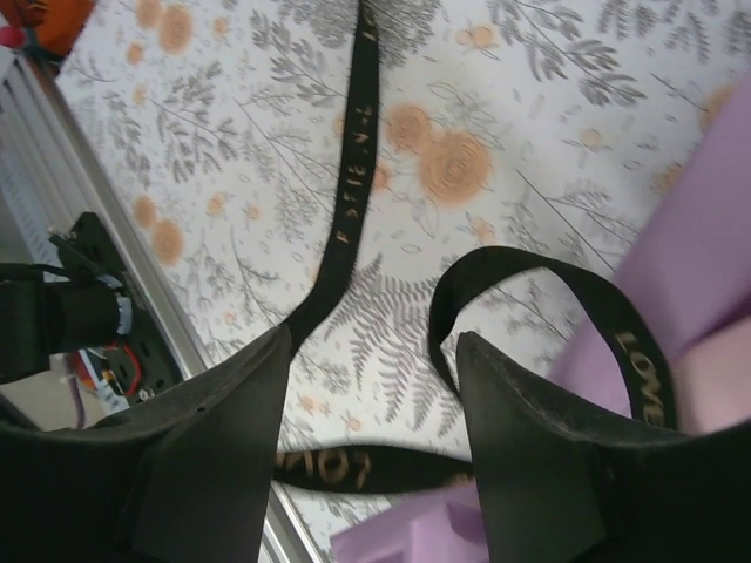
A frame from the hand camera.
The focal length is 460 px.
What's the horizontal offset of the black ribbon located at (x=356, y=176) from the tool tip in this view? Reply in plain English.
Laterally, the black ribbon located at (x=356, y=176) lies away from the gripper tips by 0.6 in to the left.

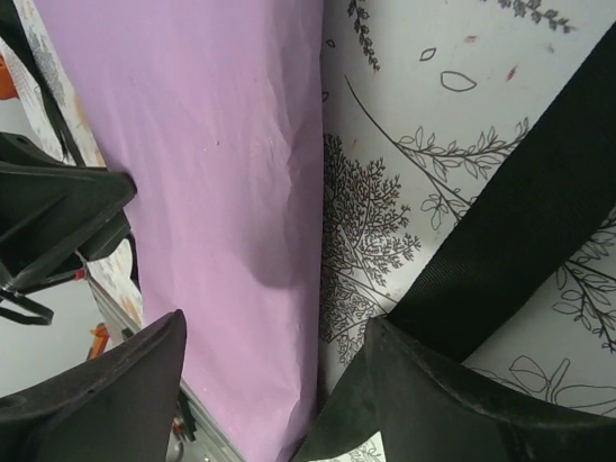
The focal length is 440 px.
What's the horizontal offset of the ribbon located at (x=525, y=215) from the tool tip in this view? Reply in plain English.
Laterally, the ribbon located at (x=525, y=215) lies away from the gripper tips by 2.1 in to the right.

